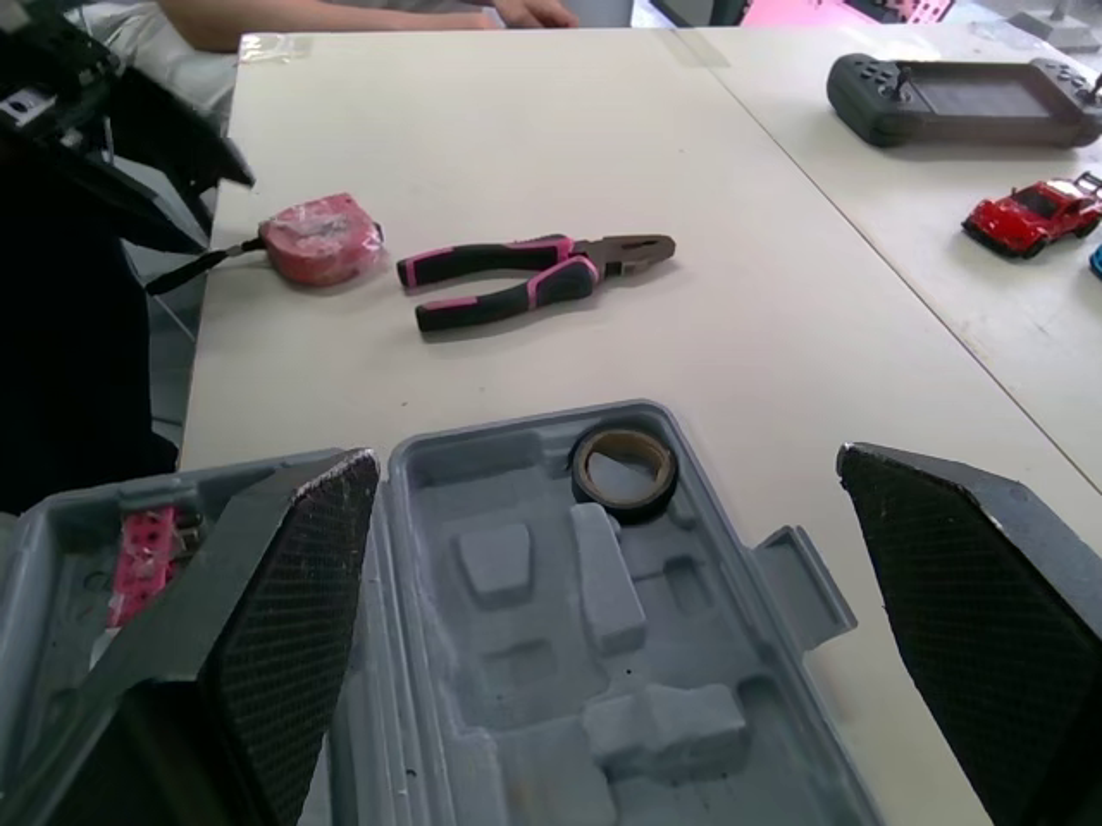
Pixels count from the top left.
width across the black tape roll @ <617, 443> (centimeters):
4.4
